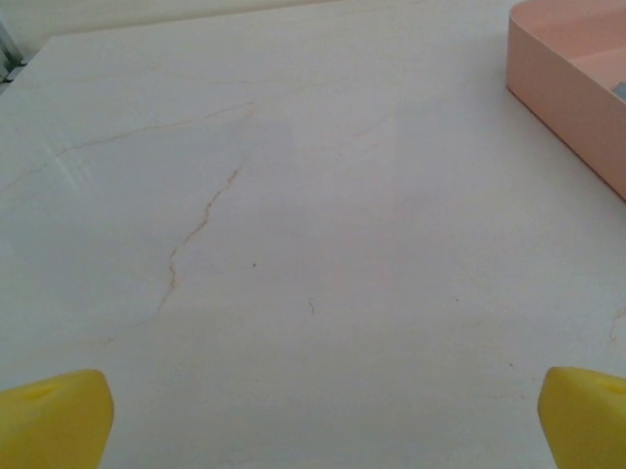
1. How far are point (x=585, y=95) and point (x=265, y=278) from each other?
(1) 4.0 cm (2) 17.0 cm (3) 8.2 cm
(2) 17.0 cm
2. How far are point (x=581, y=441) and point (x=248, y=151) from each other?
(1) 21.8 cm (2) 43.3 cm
(1) 21.8 cm
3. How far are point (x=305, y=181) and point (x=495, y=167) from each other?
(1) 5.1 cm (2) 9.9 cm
(2) 9.9 cm
